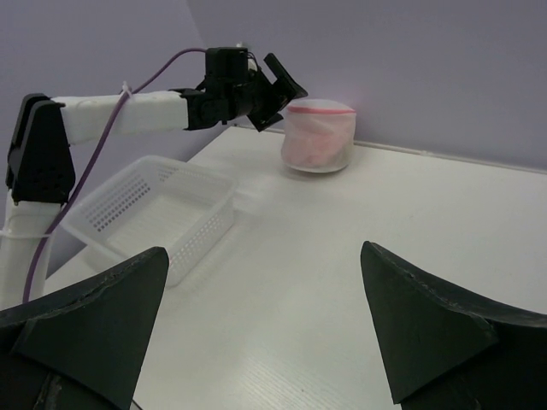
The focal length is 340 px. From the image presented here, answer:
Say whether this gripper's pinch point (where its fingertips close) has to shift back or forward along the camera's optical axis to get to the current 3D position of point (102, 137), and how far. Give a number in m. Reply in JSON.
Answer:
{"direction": "forward", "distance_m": 0.268}

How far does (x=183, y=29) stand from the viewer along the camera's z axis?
885 millimetres

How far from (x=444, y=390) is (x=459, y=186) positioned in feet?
2.144

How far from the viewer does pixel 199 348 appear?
52.9cm

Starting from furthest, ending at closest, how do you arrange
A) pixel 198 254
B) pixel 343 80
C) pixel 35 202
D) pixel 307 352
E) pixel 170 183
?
pixel 170 183, pixel 343 80, pixel 198 254, pixel 307 352, pixel 35 202

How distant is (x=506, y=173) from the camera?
2.094 ft

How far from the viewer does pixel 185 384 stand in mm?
492

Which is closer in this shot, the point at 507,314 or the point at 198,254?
the point at 507,314

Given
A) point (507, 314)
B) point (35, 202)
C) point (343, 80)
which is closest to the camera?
point (507, 314)

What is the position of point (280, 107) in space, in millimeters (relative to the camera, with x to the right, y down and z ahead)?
(11, -197, 662)

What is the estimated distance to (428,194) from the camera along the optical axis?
64.9 centimetres

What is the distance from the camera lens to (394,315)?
110mm

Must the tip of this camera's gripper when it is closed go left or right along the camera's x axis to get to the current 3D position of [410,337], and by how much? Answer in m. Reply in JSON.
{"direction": "right", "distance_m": 0.044}

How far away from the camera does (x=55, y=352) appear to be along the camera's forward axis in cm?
7.4

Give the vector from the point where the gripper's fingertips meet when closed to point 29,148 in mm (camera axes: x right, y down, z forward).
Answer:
(-271, -86, 226)

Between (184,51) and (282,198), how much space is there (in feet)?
1.539

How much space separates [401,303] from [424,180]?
63.9 cm

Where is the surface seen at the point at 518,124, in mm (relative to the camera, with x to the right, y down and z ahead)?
(434, -149, 596)

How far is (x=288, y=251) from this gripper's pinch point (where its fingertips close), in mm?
486

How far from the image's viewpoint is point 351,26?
2.158ft

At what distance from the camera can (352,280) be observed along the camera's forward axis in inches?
21.73

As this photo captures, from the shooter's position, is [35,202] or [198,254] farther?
[198,254]

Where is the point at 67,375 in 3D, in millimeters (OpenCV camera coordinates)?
(-48, 39, 78)

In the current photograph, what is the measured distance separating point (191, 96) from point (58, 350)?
48.0 centimetres

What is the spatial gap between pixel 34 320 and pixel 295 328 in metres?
0.480

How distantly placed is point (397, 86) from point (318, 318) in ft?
1.590

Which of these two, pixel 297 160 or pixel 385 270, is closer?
pixel 385 270
